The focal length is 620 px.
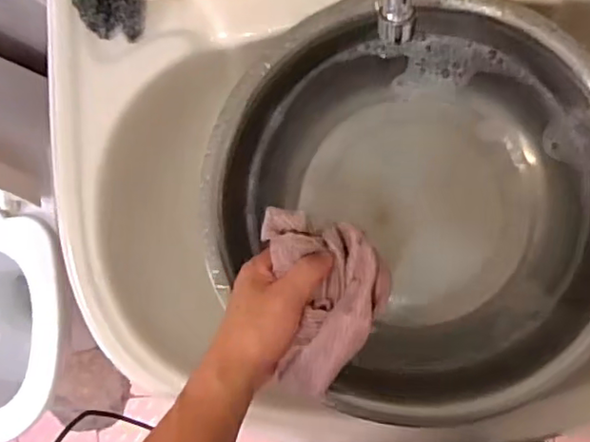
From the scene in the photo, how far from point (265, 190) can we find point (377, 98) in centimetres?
14.8

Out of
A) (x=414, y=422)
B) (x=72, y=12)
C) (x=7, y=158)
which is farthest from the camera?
(x=7, y=158)

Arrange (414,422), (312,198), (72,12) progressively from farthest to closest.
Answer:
1. (312,198)
2. (72,12)
3. (414,422)

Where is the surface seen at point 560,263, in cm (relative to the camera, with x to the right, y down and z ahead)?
(25.6, 4.2, 60.2)

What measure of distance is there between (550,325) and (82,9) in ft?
1.723

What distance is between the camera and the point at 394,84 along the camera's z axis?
626mm

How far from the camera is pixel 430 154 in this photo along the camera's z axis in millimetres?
642

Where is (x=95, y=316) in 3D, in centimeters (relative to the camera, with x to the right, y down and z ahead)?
(-19.6, 9.4, 61.5)

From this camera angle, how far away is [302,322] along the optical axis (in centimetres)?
47.1

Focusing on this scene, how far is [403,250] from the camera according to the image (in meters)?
0.663

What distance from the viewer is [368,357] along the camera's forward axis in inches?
24.99

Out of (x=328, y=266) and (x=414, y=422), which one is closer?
(x=328, y=266)

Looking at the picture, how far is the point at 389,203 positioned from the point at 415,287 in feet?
0.305

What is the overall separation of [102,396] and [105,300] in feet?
3.223

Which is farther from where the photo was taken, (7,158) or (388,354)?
(7,158)

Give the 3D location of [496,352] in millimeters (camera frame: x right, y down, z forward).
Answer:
(194, 127, 598)

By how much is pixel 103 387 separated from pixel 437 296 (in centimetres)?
106.7

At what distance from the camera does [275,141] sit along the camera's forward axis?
25.18 inches

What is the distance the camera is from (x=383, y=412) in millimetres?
537

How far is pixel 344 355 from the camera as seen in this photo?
1.508 ft

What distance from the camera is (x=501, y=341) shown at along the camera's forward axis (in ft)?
1.969

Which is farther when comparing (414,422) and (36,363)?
(36,363)

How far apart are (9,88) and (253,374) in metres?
0.689
